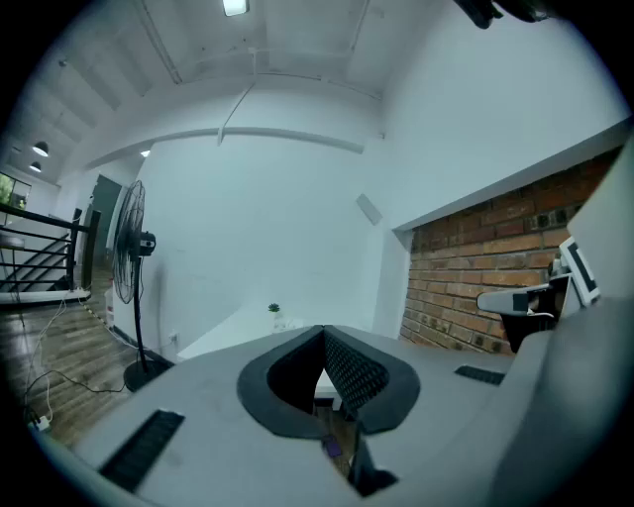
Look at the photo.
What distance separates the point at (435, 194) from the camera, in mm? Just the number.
544

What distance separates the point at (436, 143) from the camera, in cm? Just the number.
51.7

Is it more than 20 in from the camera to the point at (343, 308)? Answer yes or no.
yes

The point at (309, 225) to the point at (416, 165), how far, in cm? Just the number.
74.3

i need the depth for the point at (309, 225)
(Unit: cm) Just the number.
98.5

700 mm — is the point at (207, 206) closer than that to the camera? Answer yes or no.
no

